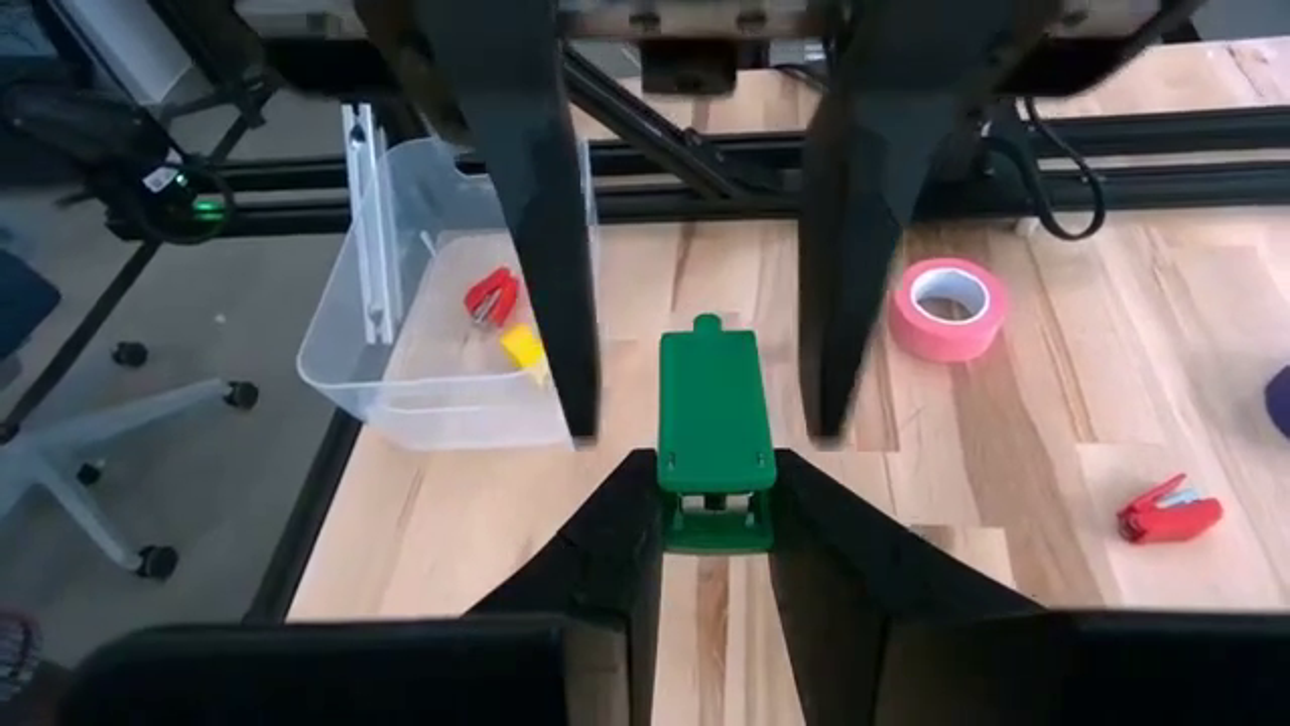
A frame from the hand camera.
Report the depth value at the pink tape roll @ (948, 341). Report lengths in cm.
36.3
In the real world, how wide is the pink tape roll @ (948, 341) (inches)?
2.3
